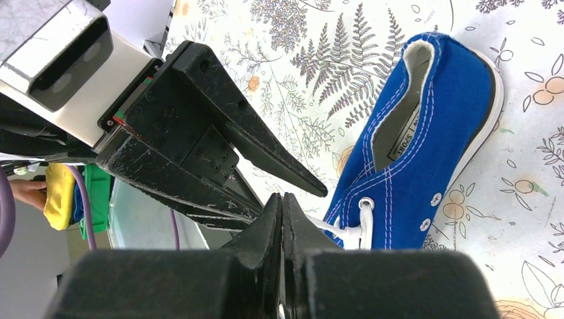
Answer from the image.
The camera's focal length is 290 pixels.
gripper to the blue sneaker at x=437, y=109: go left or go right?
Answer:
Right, as far as I can tell.
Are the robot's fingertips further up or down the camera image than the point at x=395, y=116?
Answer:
The robot's fingertips are further down in the camera image.
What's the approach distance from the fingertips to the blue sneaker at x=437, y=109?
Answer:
Estimated 3 centimetres.
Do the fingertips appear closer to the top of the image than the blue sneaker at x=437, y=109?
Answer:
No.
